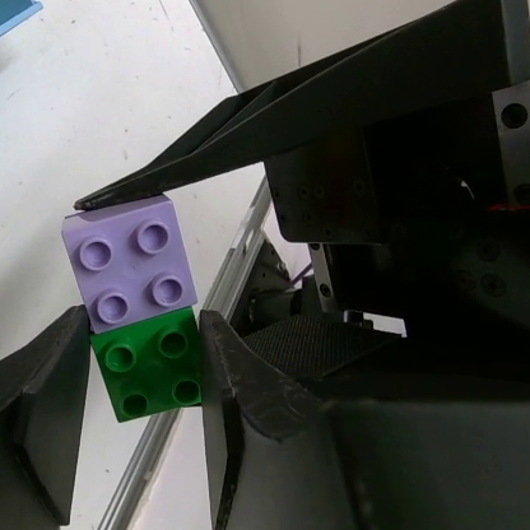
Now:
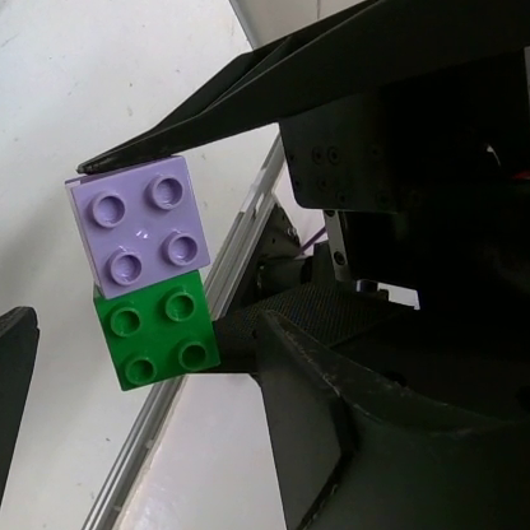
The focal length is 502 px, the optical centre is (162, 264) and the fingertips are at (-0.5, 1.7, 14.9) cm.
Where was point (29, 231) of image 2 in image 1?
[33, 268]
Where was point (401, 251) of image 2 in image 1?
[386, 282]
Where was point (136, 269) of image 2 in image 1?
[122, 309]
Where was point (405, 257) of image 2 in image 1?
[390, 288]
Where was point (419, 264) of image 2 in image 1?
[404, 293]
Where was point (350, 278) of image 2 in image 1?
[337, 309]
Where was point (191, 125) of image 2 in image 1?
[182, 164]
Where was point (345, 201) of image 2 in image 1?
[330, 235]
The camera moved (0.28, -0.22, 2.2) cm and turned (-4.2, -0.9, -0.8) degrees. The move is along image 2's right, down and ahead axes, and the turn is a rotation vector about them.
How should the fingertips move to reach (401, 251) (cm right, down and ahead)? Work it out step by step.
Match in image 1: (386, 282)
Lens distortion: small
Without the rotation = (386, 282) rotated by (4.2, 0.9, 0.8) degrees = (395, 248)
Disparity in x = 395 - 401 = -6 px, too small to triangulate
Depth by eye ~ 17.5 cm
Right of the camera = (x - centre x) * depth / focal length = (401 - 162) * 17.5 / 502 = 8.3 cm
Down from the camera = (y - centre y) * depth / focal length = (251 - 264) * 17.5 / 502 = -0.5 cm
Offset = (right, down, depth) - fingertips = (8.3, -0.5, 17.5) - (-0.5, 1.7, 14.9) = (8.8, -2.2, 2.6) cm
Would closing now pinch that exact spot? no
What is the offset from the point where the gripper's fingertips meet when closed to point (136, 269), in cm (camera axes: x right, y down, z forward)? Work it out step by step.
Match in image 1: (122, 309)
Lens distortion: small
Without the rotation = (122, 309) rotated by (4.2, 0.9, 0.8) degrees = (130, 272)
Disparity in x = 130 - 136 = -6 px, too small to triangulate
Depth by eye ~ 14.0 cm
Right of the camera = (x - centre x) * depth / focal length = (136 - 162) * 14.0 / 502 = -0.7 cm
Down from the camera = (y - centre y) * depth / focal length = (269 - 264) * 14.0 / 502 = 0.1 cm
Offset = (right, down, depth) - fingertips = (-0.7, 0.1, 14.0) - (-0.5, 1.7, 14.9) = (-0.2, -1.6, -0.9) cm
Would closing now pinch that exact spot? maybe
